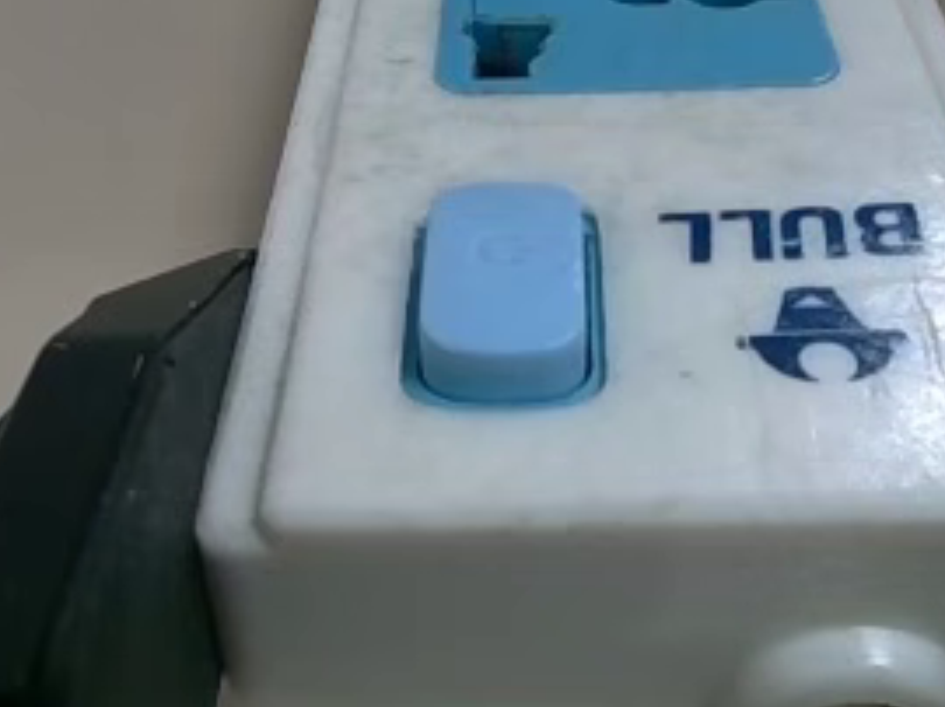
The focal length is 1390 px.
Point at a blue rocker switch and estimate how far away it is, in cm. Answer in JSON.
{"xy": [502, 292], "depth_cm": 8.5}
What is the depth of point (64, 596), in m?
0.062
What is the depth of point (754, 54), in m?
0.111
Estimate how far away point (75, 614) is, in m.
0.062
